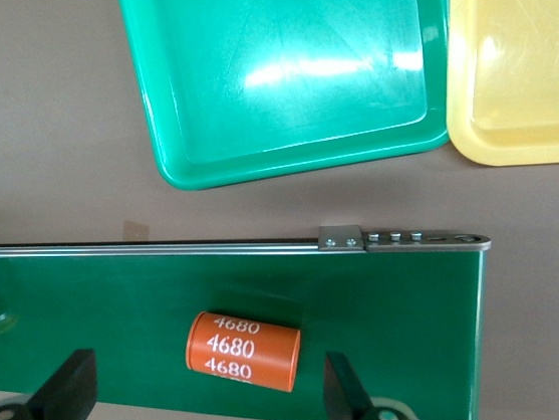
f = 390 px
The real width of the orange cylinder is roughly 44 millimeters.
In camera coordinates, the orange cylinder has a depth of 289 millimeters.
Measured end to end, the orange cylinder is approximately 84 millimeters.
